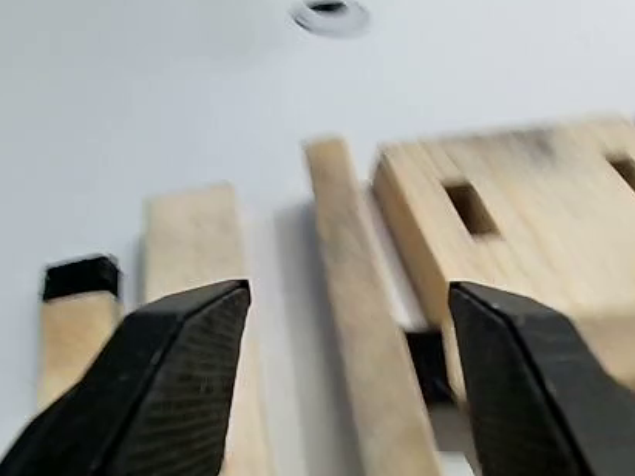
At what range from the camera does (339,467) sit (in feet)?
0.48

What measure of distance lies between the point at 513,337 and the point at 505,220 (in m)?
0.14

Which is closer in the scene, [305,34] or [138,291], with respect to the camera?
[138,291]

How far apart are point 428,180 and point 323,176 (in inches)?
1.88

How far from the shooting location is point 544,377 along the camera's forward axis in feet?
0.19

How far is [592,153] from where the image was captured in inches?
8.98

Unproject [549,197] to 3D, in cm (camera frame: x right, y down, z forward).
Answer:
(10.4, -1.8, 20.5)

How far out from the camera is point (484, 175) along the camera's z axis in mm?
214

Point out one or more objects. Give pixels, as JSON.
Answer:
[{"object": "board", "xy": [566, 214]}]

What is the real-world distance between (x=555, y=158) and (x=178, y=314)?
0.21m

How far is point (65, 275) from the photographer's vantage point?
0.612ft

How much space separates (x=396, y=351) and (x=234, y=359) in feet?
0.26

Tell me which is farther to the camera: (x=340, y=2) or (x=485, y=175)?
(x=340, y=2)

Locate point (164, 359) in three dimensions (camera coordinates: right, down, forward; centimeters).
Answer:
(-2.1, 1.7, 6.4)

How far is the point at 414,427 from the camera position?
13.8 centimetres

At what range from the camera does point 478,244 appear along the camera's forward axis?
0.18 m

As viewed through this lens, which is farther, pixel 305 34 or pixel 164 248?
pixel 305 34

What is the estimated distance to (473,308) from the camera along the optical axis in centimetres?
8.1
